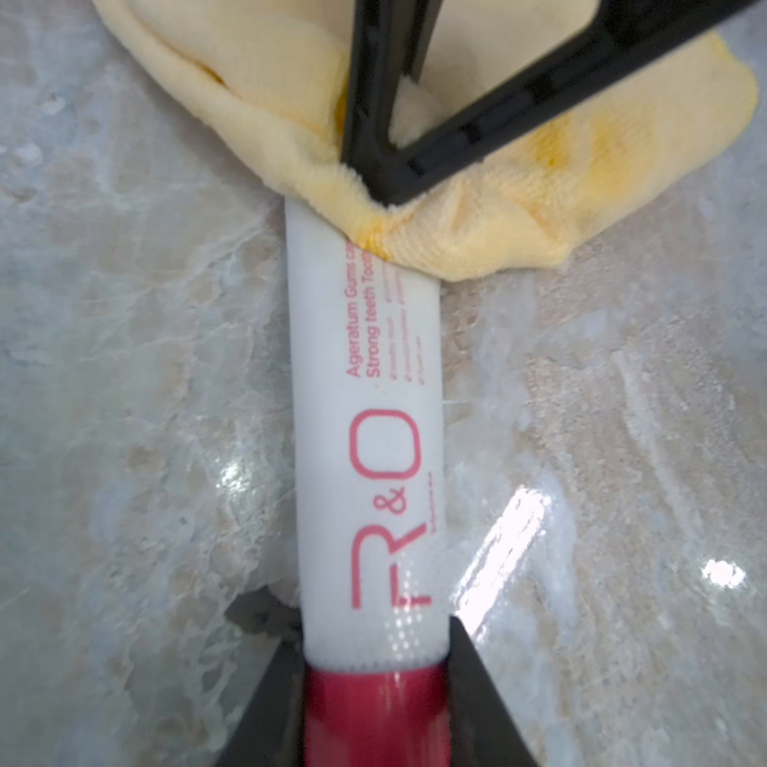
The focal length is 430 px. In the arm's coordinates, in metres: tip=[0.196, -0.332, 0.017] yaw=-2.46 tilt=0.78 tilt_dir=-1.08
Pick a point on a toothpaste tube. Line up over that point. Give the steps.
Toothpaste tube: pixel (362, 412)
Spot straight below the gripper: (379, 629)
Gap right in the image ≈ -0.007 m
Gap up in the image ≈ 0.040 m
Image right, in the arm's axes = (cos(yaw), sin(yaw)) = (cos(-2.46), sin(-2.46)) = (-0.777, -0.630)
Image up, in the arm's axes = (-sin(yaw), cos(yaw)) = (0.630, -0.777)
Move = gap right · image right + gap up · image up = -0.007 · (-0.777, -0.630) + 0.040 · (0.630, -0.777) = (0.031, -0.027) m
Goal = tip + move = (0.196, -0.332) + (0.031, -0.027) = (0.227, -0.359) m
Distance to move = √(0.031² + (-0.027)²) = 0.041 m
Lined up before the move (within 0.02 m)? 0.041 ≥ 0.02, so no
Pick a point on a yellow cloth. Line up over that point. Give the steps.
Yellow cloth: pixel (502, 219)
Spot straight below the gripper: (379, 629)
Gap right in the image ≈ 0.030 m
Gap up in the image ≈ 0.091 m
Image right, in the arm's axes = (cos(yaw), sin(yaw)) = (cos(-2.46), sin(-2.46)) = (-0.777, -0.630)
Image up, in the arm's axes = (-sin(yaw), cos(yaw)) = (0.630, -0.777)
Move = gap right · image right + gap up · image up = 0.030 · (-0.777, -0.630) + 0.091 · (0.630, -0.777) = (0.034, -0.090) m
Goal = tip + move = (0.196, -0.332) + (0.034, -0.090) = (0.230, -0.422) m
Distance to move = √(0.034² + (-0.090)²) = 0.096 m
Lined up before the move (within 0.02 m)? 0.096 ≥ 0.02, so no
